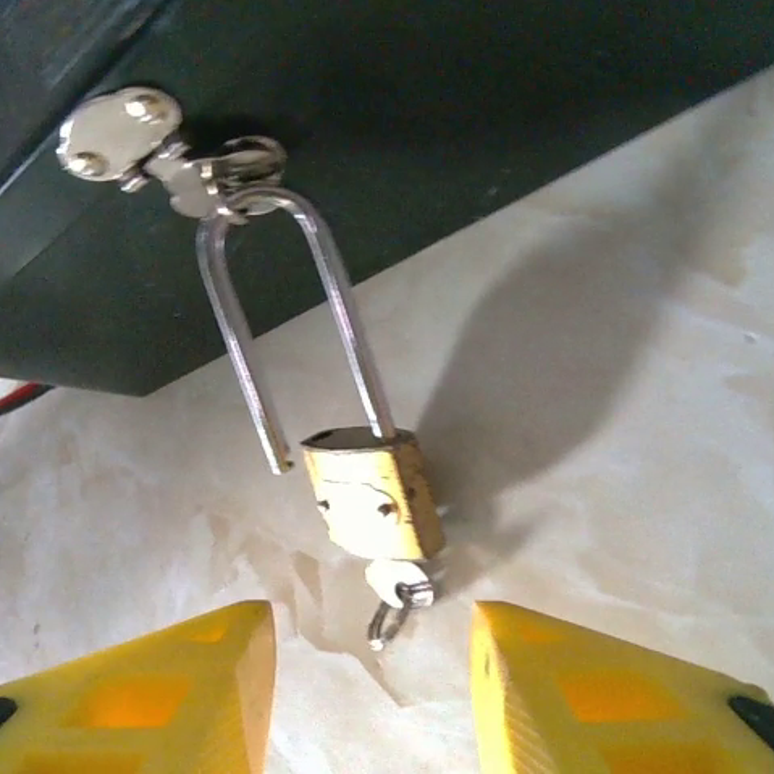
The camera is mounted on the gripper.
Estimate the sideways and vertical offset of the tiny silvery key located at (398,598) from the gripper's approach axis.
Right 6 millimetres, then down 33 millimetres

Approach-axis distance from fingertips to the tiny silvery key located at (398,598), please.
42 millimetres

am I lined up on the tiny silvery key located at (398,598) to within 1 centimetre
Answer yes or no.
No

